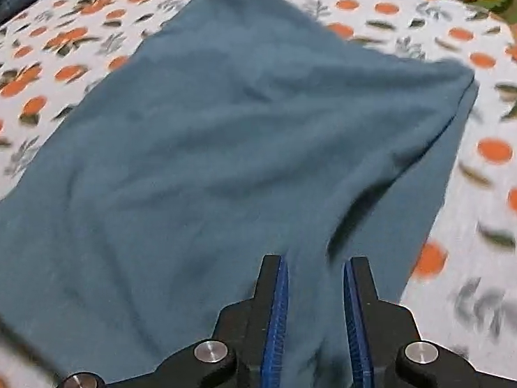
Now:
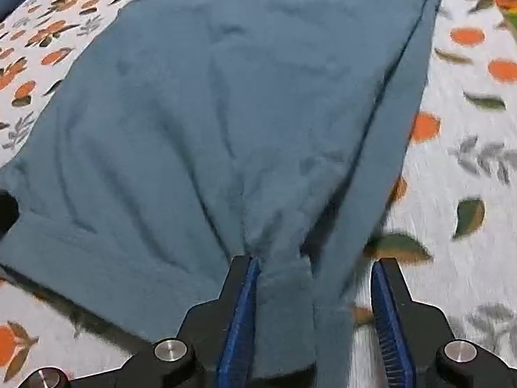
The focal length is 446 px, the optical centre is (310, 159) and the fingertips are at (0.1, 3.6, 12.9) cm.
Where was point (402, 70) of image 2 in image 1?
[420, 175]
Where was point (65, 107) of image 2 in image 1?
[70, 150]
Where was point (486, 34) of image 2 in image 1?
[514, 150]
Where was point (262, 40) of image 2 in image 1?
[282, 107]
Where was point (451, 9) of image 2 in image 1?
[485, 111]
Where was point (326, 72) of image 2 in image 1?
[343, 157]
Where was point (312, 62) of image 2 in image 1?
[330, 143]
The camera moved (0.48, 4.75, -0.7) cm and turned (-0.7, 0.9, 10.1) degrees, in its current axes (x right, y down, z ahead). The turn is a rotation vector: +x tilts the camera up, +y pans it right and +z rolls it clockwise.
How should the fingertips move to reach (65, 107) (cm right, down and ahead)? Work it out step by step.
Match in image 1: (70, 150)
Lens distortion: too large to triangulate
Estimated depth ≈ 22.5 cm
Right of the camera ≈ -14.0 cm
Down from the camera ≈ -2.9 cm
Offset = (right, down, depth) - fingertips = (-14.0, -2.9, 22.5) - (0.1, 3.6, 12.9) = (-14.1, -6.5, 9.6) cm
Between the fingers? no
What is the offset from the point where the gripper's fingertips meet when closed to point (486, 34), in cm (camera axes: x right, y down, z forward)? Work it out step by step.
Match in image 1: (514, 150)
Lens distortion: too large to triangulate
Estimated depth ≈ 24.9 cm
Right of the camera ≈ 10.8 cm
Down from the camera ≈ -7.6 cm
Offset = (right, down, depth) - fingertips = (10.8, -7.6, 24.9) - (0.1, 3.6, 12.9) = (10.7, -11.2, 12.0) cm
Between the fingers? no
